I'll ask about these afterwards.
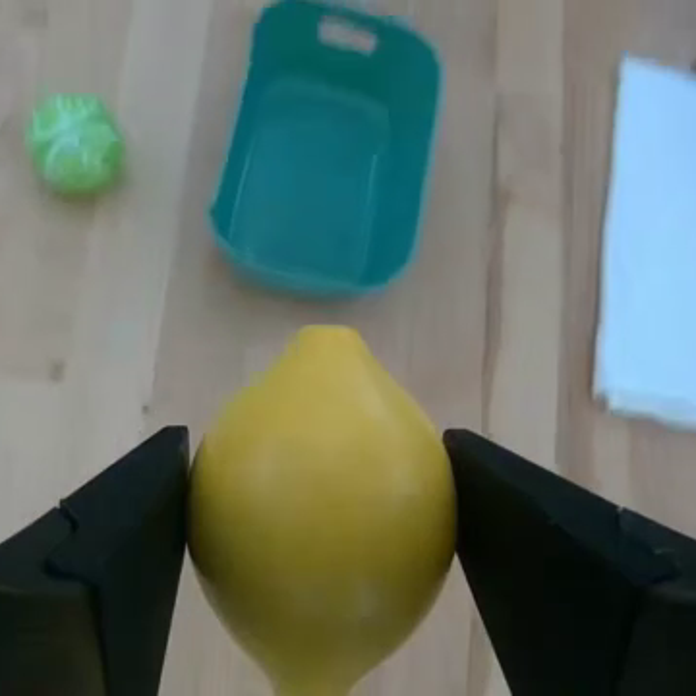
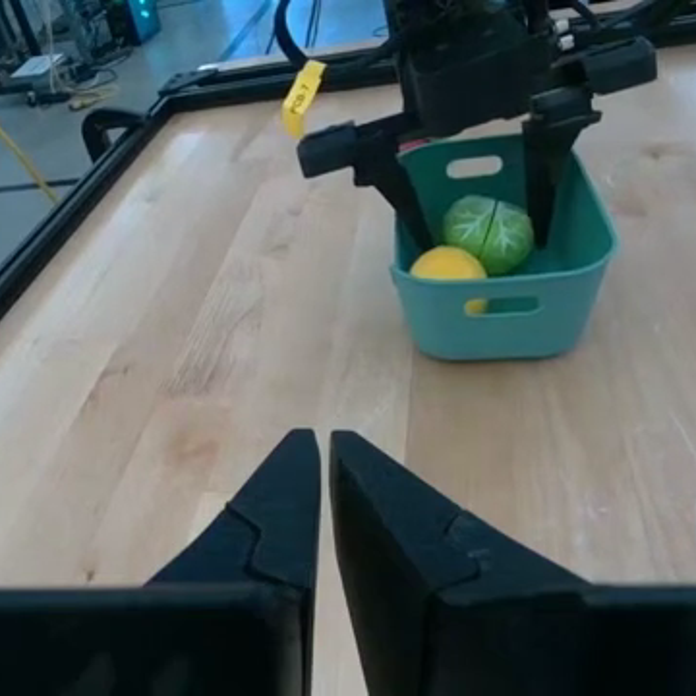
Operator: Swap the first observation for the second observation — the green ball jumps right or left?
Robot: right
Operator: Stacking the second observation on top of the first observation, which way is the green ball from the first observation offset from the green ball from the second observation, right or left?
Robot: left
